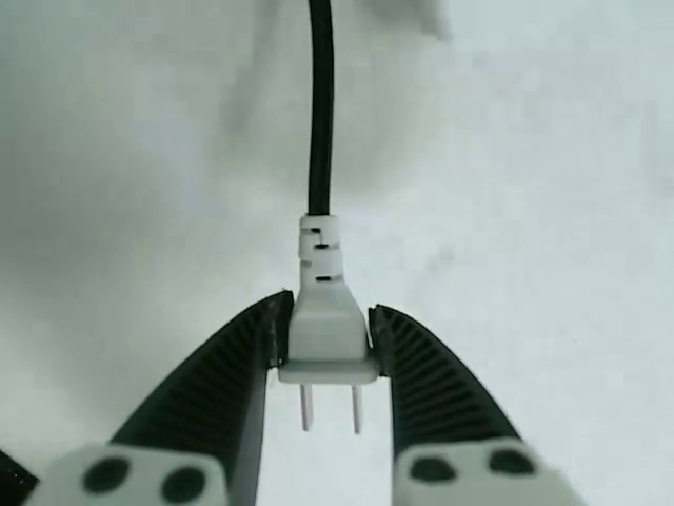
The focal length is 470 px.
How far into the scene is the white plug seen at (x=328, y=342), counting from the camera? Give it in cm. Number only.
11.9
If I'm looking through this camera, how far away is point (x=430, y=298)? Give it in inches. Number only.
6.5
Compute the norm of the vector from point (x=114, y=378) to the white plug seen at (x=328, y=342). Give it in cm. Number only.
10.2
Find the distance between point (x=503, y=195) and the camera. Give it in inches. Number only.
5.8
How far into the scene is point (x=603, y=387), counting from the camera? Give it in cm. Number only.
18.1
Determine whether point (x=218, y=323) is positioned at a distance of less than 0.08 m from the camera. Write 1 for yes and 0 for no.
0
